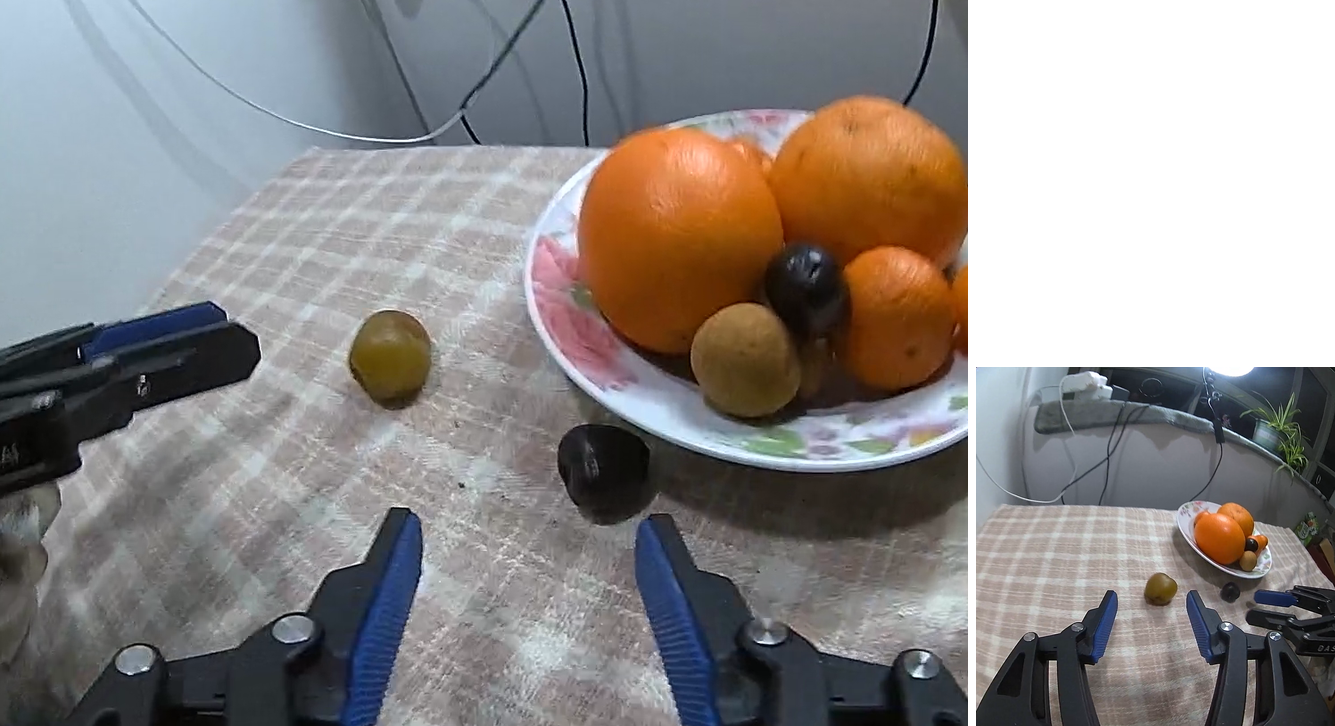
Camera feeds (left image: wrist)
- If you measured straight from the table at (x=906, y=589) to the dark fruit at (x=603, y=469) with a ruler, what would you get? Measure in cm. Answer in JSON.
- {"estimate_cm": 9.1}
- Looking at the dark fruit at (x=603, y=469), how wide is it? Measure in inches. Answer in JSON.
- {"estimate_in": 1.0}
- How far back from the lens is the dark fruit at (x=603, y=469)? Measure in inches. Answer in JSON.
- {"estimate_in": 5.7}
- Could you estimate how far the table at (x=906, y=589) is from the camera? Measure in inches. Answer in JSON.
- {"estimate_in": 4.3}
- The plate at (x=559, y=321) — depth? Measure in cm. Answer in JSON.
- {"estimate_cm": 16.4}
